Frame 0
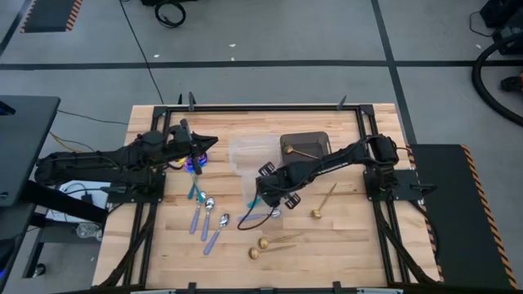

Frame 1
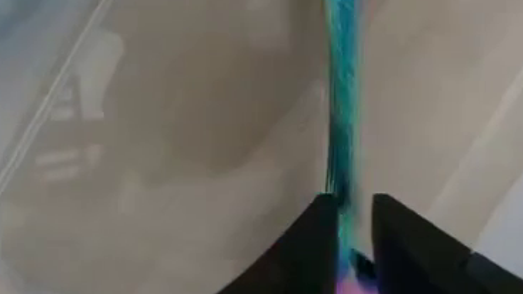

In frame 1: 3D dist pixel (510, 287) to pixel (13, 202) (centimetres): 11.5
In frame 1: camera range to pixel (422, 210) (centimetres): 15.3
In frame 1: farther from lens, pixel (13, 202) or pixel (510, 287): pixel (13, 202)
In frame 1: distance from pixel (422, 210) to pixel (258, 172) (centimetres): 6.0
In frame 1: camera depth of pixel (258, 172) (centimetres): 13.5
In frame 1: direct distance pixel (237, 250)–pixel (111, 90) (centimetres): 5.9
